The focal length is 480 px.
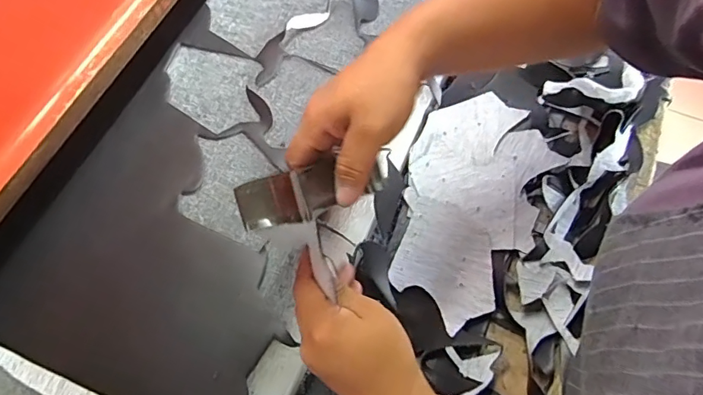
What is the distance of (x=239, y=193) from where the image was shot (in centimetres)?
31.0

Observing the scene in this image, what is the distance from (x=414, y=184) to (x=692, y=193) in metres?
0.290

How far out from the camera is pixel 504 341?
1.439 feet

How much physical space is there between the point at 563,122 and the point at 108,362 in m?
0.526

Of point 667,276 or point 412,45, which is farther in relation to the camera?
point 412,45

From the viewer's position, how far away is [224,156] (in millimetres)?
512

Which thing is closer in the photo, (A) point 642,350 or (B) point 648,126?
(A) point 642,350

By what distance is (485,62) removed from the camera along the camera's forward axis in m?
0.364

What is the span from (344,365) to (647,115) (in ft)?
1.290

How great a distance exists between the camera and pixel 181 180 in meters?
0.510

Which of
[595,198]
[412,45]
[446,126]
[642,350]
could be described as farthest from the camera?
[446,126]

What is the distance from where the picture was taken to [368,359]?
32.6 cm

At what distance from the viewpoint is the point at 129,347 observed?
0.443 meters

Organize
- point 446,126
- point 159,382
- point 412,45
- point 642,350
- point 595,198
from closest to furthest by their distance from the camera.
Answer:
1. point 642,350
2. point 412,45
3. point 159,382
4. point 595,198
5. point 446,126

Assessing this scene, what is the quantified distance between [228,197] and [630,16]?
1.242ft

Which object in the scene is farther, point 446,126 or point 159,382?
point 446,126

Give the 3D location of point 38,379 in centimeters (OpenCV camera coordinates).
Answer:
(-27.6, 16.1, 41.9)

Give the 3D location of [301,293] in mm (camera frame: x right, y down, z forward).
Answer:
(-37, 71, 350)

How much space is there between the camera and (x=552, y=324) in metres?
0.417

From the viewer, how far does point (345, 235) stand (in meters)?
0.468

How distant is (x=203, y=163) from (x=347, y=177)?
0.787 feet

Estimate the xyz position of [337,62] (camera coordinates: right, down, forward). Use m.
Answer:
(-0.017, -0.160, 0.563)

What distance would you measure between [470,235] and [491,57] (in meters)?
0.185
